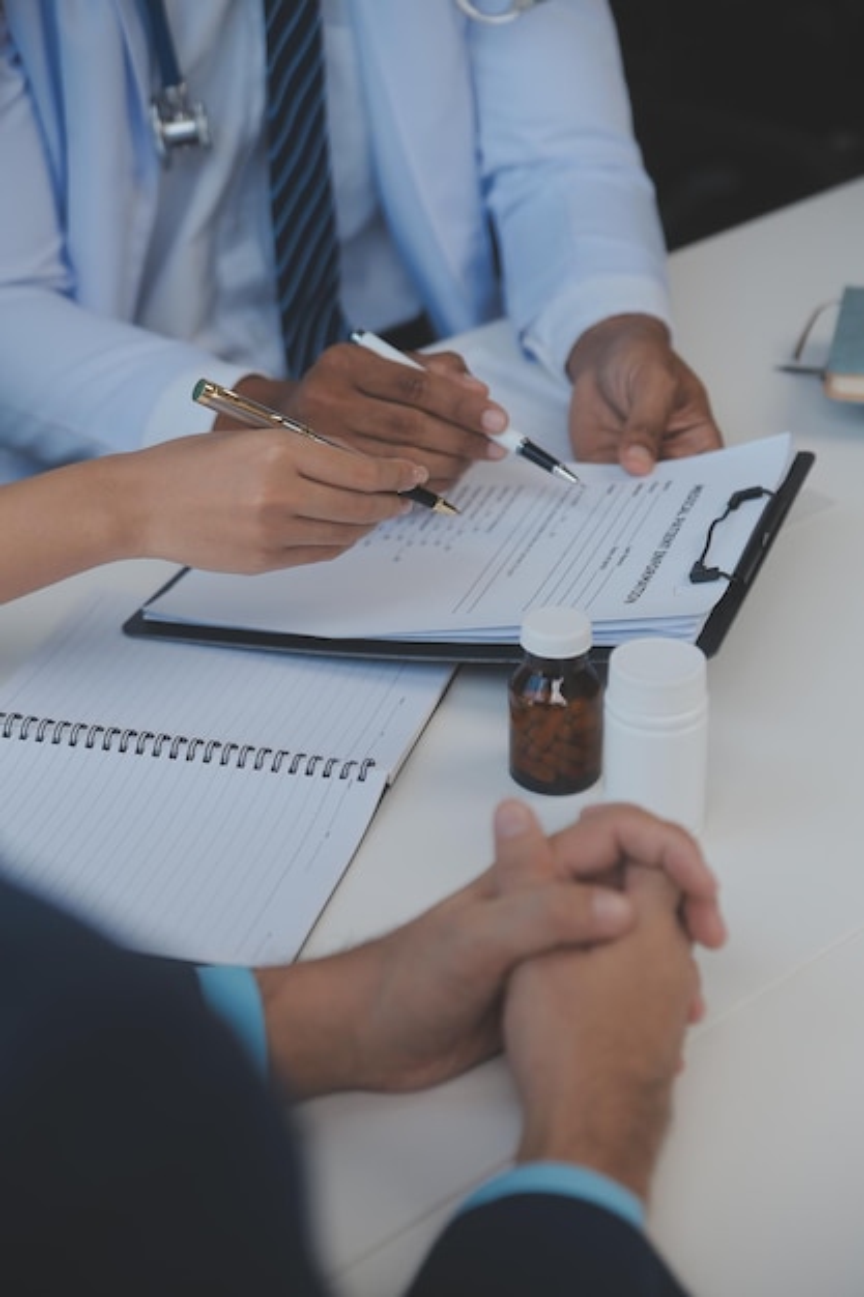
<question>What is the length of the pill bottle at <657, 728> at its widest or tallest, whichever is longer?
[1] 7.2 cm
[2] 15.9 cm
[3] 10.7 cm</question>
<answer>1</answer>
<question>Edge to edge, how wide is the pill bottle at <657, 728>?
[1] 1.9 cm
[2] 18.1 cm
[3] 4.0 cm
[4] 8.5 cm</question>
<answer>3</answer>
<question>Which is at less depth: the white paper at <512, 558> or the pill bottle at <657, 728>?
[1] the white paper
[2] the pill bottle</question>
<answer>2</answer>
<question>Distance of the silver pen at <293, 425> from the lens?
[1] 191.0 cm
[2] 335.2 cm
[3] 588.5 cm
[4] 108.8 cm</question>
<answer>4</answer>
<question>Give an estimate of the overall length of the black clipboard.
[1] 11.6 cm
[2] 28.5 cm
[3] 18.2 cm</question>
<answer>2</answer>
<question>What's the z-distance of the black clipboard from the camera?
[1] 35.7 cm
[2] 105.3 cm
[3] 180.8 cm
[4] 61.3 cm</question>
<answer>2</answer>
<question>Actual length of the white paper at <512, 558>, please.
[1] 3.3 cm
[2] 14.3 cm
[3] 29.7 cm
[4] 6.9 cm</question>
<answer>3</answer>
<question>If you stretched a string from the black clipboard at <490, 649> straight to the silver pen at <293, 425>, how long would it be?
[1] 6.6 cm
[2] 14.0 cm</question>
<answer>2</answer>
